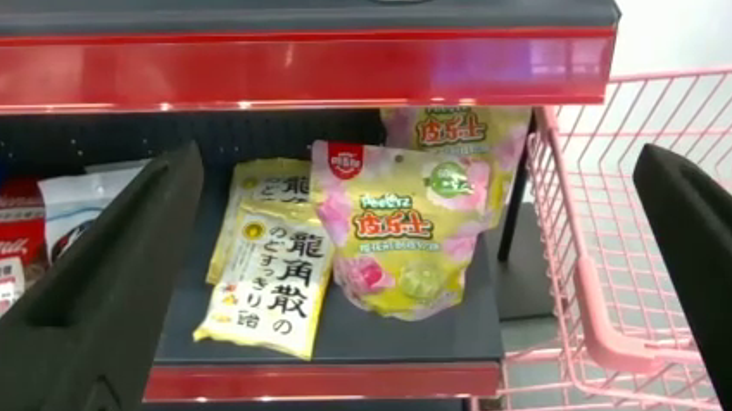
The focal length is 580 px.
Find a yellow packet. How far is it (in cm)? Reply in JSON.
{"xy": [268, 292], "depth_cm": 64.4}
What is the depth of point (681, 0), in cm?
202.9
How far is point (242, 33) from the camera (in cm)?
29.5
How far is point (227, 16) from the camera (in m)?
0.300
